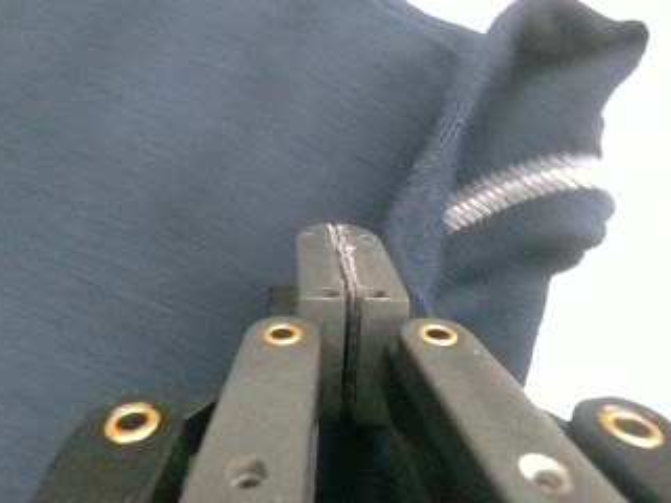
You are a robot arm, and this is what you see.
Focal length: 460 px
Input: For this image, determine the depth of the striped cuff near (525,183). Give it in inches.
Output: about 5.6 in
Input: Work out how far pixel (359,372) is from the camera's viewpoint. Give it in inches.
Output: about 3.3 in
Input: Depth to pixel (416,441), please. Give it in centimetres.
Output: about 7.4 cm
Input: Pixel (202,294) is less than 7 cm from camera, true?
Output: no
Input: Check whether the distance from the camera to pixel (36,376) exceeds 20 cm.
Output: no
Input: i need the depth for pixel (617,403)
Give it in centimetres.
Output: about 6.6 cm
